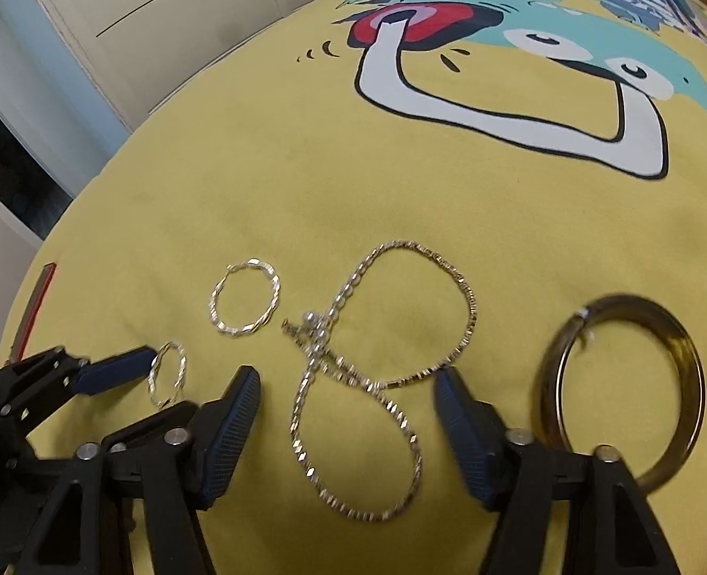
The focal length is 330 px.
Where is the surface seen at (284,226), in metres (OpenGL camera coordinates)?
(-0.037, 0.032, -0.168)

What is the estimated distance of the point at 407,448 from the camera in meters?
0.10

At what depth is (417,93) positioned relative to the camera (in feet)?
0.63

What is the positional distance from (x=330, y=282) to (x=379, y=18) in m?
0.38

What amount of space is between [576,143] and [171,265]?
0.830 ft

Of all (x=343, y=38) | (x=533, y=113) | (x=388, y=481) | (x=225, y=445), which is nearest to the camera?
(x=225, y=445)

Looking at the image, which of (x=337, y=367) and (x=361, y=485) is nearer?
(x=361, y=485)

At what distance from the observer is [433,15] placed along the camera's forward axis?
10.52 inches

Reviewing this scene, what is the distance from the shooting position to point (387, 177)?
0.530 feet

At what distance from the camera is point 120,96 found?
57.3 cm

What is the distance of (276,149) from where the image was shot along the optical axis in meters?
0.21

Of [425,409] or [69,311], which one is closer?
[425,409]

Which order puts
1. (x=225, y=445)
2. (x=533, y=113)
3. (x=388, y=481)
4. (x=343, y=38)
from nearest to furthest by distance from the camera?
1. (x=225, y=445)
2. (x=388, y=481)
3. (x=533, y=113)
4. (x=343, y=38)

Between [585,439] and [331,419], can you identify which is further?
[331,419]

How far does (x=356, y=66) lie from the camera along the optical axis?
9.60 inches

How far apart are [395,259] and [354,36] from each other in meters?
0.32

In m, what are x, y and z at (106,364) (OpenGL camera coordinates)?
(-0.137, -0.043, -0.139)

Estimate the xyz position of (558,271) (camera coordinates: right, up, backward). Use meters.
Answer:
(0.082, 0.006, -0.112)

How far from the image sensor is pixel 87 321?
0.651ft

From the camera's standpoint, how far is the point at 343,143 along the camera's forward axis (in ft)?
0.61

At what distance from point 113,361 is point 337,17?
51.5 centimetres

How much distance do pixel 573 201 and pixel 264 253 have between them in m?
0.15

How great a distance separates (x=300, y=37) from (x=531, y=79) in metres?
0.34
